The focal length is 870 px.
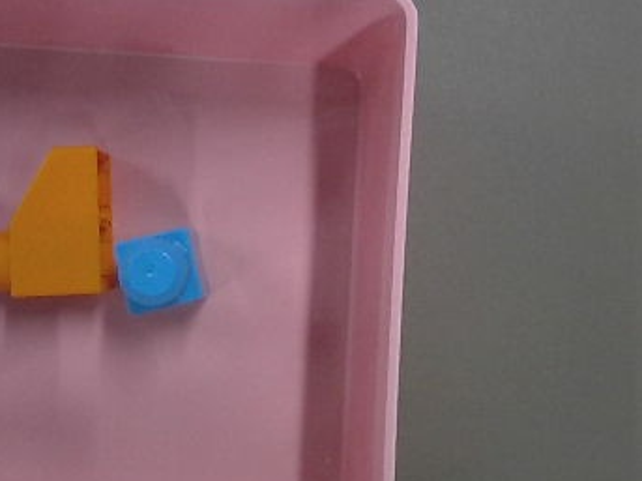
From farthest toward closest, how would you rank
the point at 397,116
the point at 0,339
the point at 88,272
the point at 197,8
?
the point at 0,339
the point at 88,272
the point at 197,8
the point at 397,116

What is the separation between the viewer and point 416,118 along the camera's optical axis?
0.413 m

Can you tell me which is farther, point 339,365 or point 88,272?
point 339,365

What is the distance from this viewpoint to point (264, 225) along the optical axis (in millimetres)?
408

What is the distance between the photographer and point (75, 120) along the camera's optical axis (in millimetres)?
405

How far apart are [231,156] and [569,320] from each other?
18.1cm

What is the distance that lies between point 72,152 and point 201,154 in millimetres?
60

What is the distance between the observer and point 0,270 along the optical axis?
0.374m

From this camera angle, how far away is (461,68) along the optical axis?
414 millimetres

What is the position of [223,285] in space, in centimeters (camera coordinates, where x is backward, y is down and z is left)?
(-40.7, 2.1, 4.5)

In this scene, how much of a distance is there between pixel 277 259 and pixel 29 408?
0.432ft

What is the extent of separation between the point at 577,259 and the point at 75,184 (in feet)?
0.772

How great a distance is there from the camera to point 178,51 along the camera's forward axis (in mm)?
400

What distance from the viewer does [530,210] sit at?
416 mm

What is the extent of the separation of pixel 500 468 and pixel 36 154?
26.3cm

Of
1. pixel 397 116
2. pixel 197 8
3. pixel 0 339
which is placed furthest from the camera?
pixel 0 339

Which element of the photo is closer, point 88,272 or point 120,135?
point 88,272

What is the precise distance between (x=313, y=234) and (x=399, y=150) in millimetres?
109

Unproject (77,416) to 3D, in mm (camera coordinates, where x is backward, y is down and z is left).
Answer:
(-404, 80, 111)

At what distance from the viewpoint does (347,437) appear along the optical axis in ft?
1.326

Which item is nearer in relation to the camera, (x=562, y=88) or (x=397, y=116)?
(x=397, y=116)

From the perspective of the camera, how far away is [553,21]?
1.367ft

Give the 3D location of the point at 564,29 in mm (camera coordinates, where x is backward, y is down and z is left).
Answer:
(-417, -104, -119)
